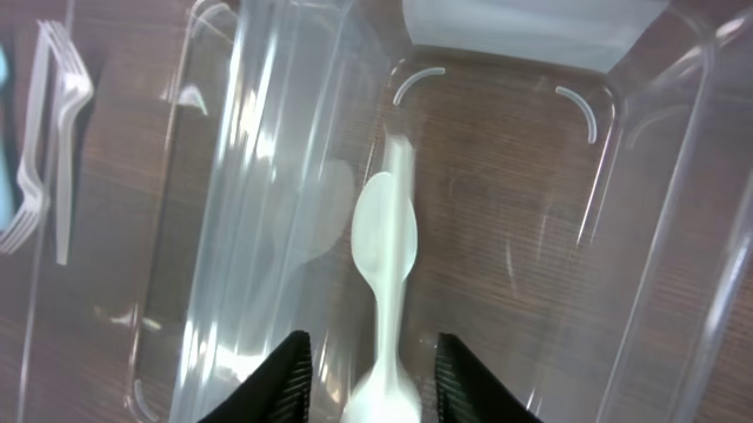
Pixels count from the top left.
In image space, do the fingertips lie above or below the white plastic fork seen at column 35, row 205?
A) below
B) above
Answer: A) below
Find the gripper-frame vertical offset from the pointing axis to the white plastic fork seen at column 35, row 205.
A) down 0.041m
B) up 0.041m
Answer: A) down 0.041m
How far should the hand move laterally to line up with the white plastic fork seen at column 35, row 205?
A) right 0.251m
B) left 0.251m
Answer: B) left 0.251m
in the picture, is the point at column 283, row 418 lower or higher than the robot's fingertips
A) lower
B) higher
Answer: A) lower
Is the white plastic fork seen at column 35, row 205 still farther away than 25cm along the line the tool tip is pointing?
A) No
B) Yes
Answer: A) No
